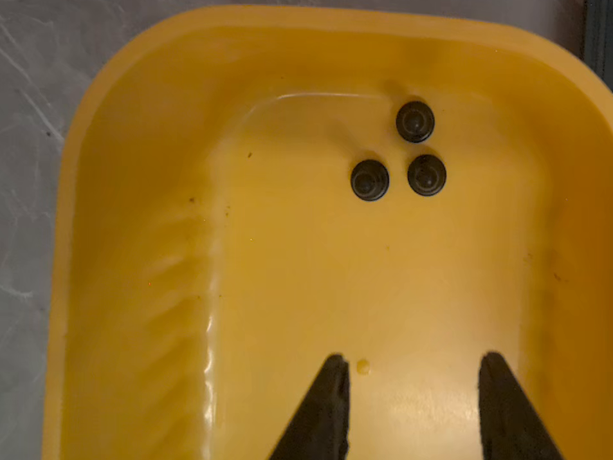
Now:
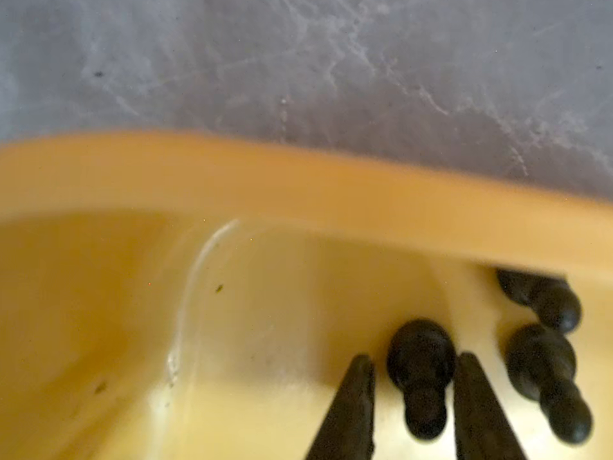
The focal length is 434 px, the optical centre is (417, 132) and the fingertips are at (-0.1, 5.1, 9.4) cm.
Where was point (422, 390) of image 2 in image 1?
[366, 179]
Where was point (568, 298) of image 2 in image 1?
[418, 112]
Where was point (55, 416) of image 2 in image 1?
[174, 199]
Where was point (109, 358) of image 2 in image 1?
[196, 184]
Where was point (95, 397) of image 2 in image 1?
[189, 204]
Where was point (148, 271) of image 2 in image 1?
[213, 143]
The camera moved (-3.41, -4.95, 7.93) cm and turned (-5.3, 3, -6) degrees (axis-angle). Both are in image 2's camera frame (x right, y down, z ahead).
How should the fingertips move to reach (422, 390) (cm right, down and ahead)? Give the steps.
Match in image 1: (366, 179)
Lens distortion: small
With the camera's turn undone = (366, 179) rotated by (5.3, -3, 6) degrees = (341, 132)
Disparity in y = 132 - 390 = -258 px
Pixels from centre = 132 - 132 = 0 px
Depth = (focal length · move down - pixels from centre · move ahead) / disparity = (434 · (-4.95) - 0 · 7.93) / (-258) = (-2148.3 - 0) / (-258) = -2148.3 / (-258) = 8.3 cm
Right of the camera ≈ 0.1 cm
Down from the camera ≈ 4.6 cm
From the fingertips = (right, down, depth) - fingertips = (0.1, 4.6, 8.3) - (-0.1, 5.1, 9.4) = (0.2, -0.5, -1.1) cm
Between the fingers? yes
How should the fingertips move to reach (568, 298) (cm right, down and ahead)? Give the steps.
Match in image 1: (418, 112)
Lens distortion: small
With the camera's turn undone = (418, 112) rotated by (5.3, -3, 6) degrees = (399, 71)
Disparity in y = 71 - 298 = -227 px
Pixels from centre = 71 - 132 = -61 px
Depth = (focal length · move down - pixels from centre · move ahead) / disparity = (434 · (-4.95) - (-61) · 7.93) / (-227) = (-2148.3 - (-483.73)) / (-227) = -1664.57 / (-227) = 7.3 cm
Right of the camera ≈ 2.6 cm
Down from the camera ≈ 2.6 cm
From the fingertips = (right, down, depth) - fingertips = (2.6, 2.6, 7.3) - (-0.1, 5.1, 9.4) = (2.7, -2.5, -2.1) cm
Between the fingers? no
